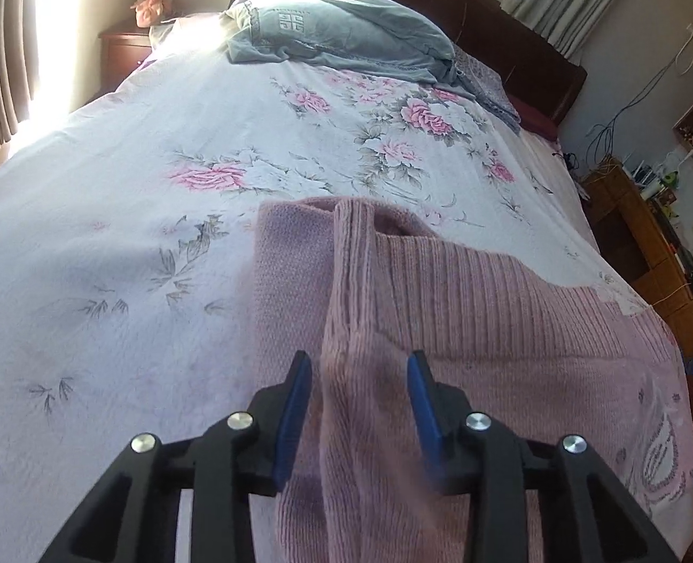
From where this photo was taken, how far away is the surface at <251, 124>? Measure in cm. Answer in a sentence. The depth is 49.9 cm.
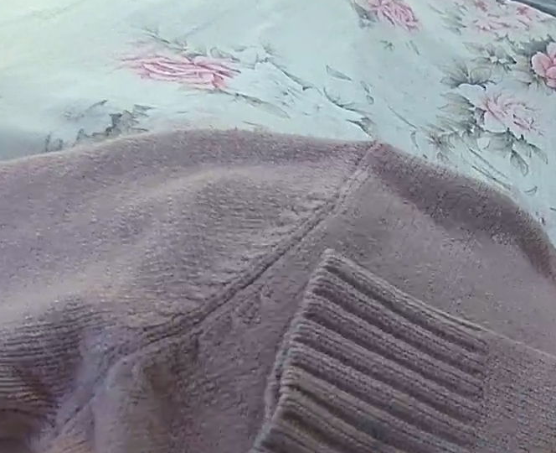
From where this photo was taken, how far away is the surface at <343, 115>? Measure in cm. Answer in a sentence. The depth is 44.1 cm.
